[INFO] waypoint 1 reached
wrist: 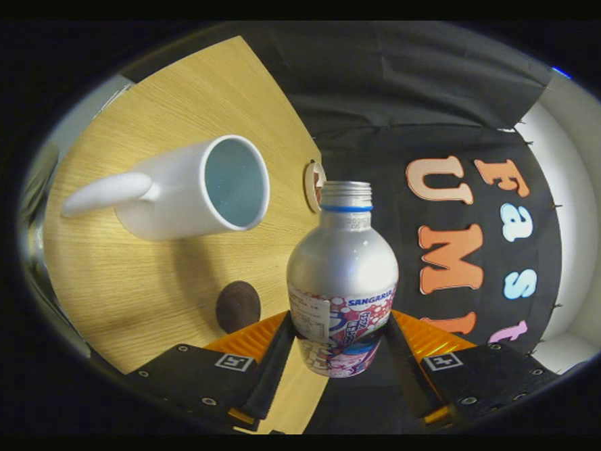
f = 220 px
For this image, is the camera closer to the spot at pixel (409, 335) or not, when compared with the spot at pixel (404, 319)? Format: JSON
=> {"value": true}
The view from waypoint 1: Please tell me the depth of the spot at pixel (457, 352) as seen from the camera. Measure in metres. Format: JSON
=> {"value_m": 0.061}
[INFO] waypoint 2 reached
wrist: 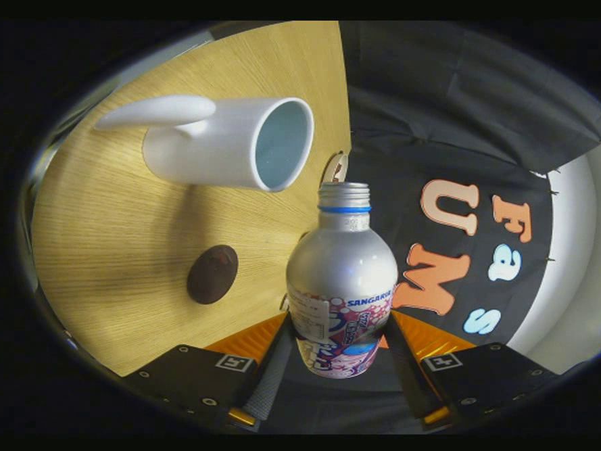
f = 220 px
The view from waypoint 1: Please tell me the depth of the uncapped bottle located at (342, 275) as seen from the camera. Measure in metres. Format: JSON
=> {"value_m": 0.101}
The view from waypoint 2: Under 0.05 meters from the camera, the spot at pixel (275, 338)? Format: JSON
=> {"value": false}
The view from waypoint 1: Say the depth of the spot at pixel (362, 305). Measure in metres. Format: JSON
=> {"value_m": 0.102}
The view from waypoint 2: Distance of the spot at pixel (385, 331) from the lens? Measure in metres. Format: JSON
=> {"value_m": 0.121}
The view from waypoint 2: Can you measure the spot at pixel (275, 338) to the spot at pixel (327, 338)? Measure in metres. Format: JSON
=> {"value_m": 0.031}
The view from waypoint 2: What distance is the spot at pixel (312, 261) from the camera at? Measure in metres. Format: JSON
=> {"value_m": 0.108}
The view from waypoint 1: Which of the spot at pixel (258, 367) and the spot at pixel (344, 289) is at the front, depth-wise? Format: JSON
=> {"value": "spot at pixel (258, 367)"}
